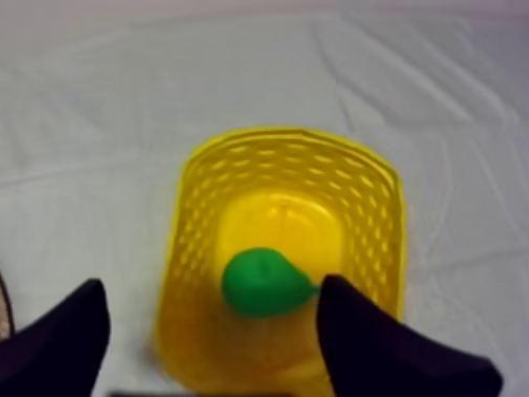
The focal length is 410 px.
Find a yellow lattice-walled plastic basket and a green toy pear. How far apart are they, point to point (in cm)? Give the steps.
Yellow lattice-walled plastic basket: pixel (285, 137), depth ≈ 32.6 cm
Green toy pear: pixel (264, 282), depth ≈ 33.9 cm
Offset across the image ≈ 12.0 cm
Depth offset = 33.9 − 32.6 = 1.3 cm
Straight-line distance = √(offset across the image² + depth offset²) = √(12.0² + 1.3²) = 12.1 cm
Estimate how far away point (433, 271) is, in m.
0.381
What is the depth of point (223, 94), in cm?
45.0
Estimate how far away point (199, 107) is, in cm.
44.6
